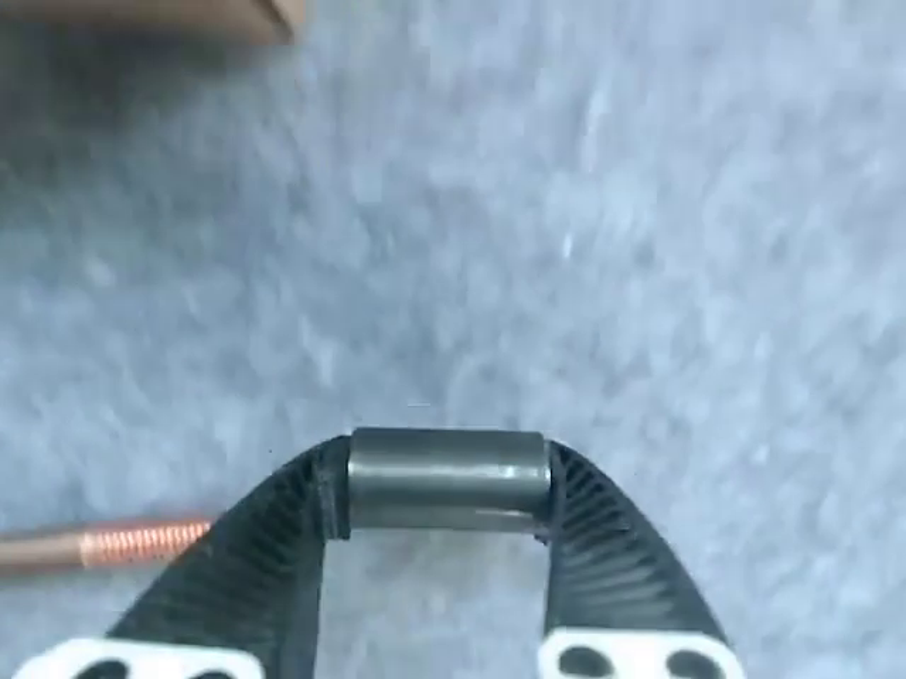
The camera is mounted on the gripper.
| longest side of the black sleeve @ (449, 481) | 0.035 metres |
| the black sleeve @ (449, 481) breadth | 0.017 metres |
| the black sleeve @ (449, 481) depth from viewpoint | 0.110 metres |
